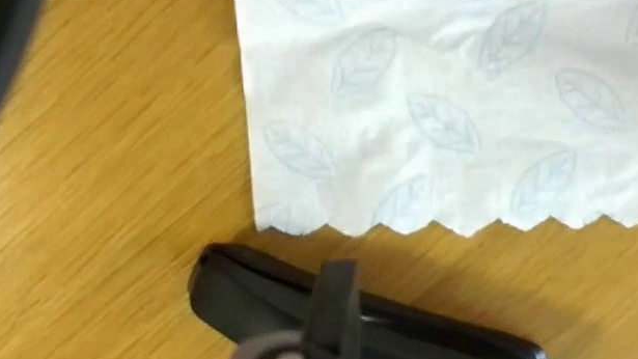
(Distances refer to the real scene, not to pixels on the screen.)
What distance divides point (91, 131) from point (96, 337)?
0.102 metres

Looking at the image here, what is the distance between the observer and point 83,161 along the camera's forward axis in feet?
1.213

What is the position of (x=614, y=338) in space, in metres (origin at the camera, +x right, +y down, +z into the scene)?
(0.148, 0.080, 0.364)

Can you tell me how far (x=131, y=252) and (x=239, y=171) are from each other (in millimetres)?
66

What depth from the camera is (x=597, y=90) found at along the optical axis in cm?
33.9

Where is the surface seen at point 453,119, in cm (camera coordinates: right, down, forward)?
(6.3, -2.8, 34.9)

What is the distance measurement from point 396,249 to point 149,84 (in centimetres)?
13.7

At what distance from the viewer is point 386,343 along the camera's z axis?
1.146 feet

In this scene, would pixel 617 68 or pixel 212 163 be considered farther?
pixel 212 163

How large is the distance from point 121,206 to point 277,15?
0.382 feet

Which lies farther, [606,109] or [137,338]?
[137,338]

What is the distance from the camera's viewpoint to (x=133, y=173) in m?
0.369

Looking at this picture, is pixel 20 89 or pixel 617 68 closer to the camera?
pixel 617 68

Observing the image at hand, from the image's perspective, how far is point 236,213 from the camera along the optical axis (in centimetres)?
36.8

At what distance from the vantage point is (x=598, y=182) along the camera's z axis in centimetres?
34.8

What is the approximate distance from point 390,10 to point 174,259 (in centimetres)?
15.6

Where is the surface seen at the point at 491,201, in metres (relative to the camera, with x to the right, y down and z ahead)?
(0.082, 0.011, 0.356)

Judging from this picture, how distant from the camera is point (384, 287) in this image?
371 mm

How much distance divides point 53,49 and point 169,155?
0.222 feet

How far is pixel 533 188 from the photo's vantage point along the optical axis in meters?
0.352

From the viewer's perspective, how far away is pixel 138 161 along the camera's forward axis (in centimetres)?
36.7
